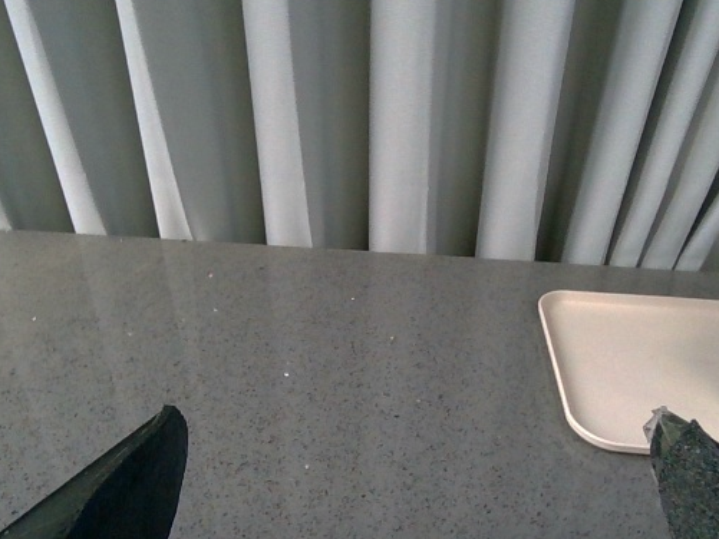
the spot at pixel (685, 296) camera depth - 0.618 m.
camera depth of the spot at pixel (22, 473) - 0.395 m.
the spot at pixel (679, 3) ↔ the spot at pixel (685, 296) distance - 0.291 m.
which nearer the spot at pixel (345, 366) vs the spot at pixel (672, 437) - The spot at pixel (672, 437).
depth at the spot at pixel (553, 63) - 0.578 m.
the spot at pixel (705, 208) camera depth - 0.648 m.
